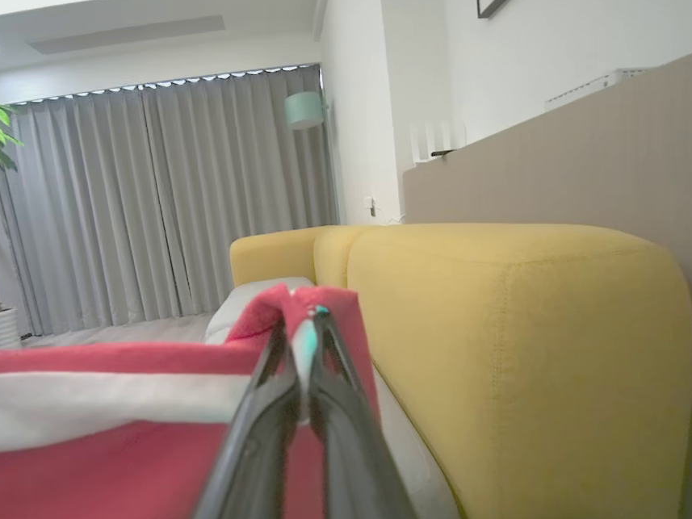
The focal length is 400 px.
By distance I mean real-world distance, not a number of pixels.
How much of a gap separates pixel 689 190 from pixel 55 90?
4.084 m

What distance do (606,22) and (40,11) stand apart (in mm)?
3283

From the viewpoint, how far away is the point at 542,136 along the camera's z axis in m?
0.879

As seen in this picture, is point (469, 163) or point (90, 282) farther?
point (90, 282)

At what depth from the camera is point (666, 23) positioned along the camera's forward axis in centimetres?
87.0

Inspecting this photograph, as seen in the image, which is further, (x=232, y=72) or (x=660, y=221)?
(x=232, y=72)

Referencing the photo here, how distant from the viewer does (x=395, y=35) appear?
69.12 inches

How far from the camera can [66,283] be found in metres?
3.258

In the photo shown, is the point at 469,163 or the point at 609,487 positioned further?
the point at 469,163

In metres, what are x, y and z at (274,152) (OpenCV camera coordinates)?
(-0.633, -0.934, 3.530)

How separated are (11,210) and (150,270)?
4.156ft

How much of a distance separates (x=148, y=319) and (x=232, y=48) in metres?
2.445

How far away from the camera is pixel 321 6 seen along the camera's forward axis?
9.703ft

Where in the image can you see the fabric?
(27, 472)

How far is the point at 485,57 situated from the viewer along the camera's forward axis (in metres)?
1.532

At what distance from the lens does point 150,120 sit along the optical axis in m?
3.327

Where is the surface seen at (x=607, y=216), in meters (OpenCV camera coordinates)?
(0.441, -0.070, 0.726)

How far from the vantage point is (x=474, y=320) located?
55.7 centimetres
